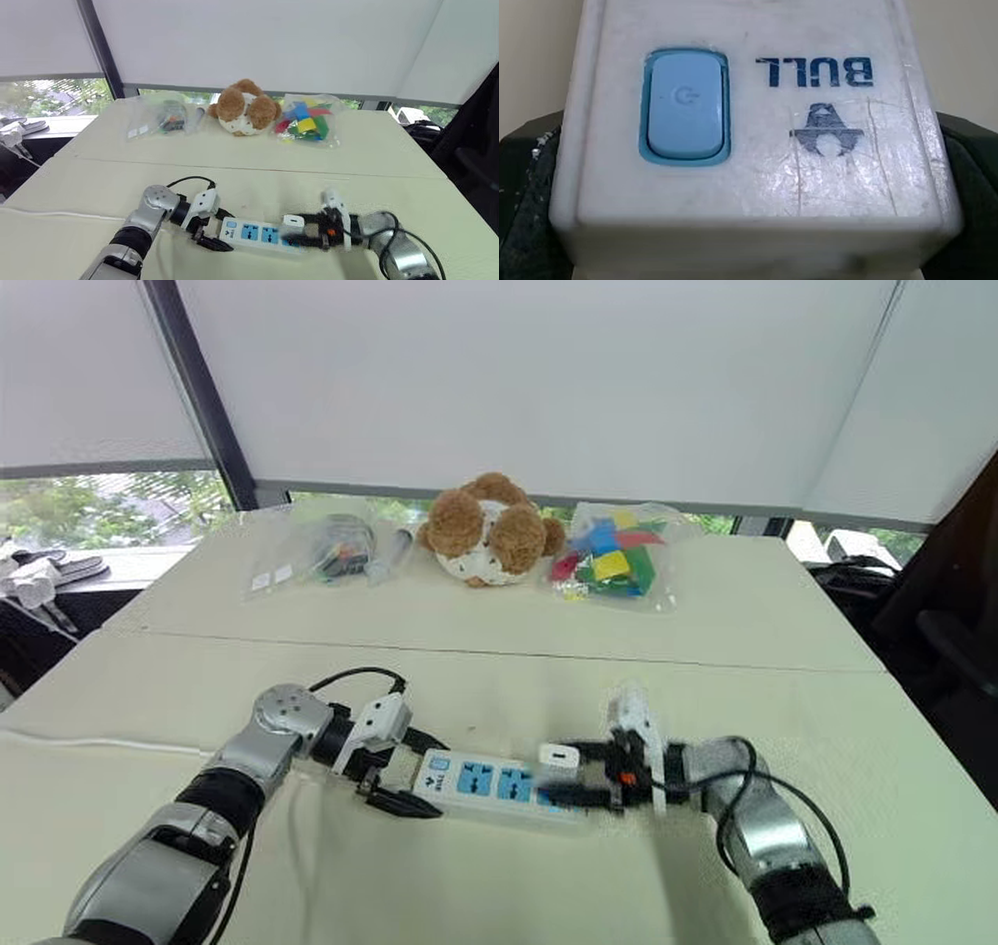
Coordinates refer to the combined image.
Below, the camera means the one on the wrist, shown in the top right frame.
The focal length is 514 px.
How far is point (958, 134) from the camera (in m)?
0.074
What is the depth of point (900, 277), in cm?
8.0
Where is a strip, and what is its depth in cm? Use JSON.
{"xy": [751, 30], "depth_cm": 8.4}
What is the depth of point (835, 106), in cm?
7.6
